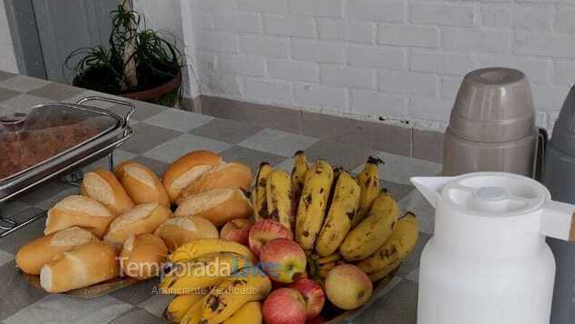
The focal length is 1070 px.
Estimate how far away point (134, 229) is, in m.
1.515
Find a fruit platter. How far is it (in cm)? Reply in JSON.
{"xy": [287, 259], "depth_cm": 133.1}
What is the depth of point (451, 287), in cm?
106.6
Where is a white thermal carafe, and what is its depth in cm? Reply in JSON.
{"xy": [498, 295], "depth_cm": 105.1}
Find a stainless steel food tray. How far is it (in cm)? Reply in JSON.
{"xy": [15, 182], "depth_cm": 160.9}
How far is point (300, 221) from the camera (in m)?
1.397
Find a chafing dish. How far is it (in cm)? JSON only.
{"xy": [11, 163], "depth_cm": 165.9}
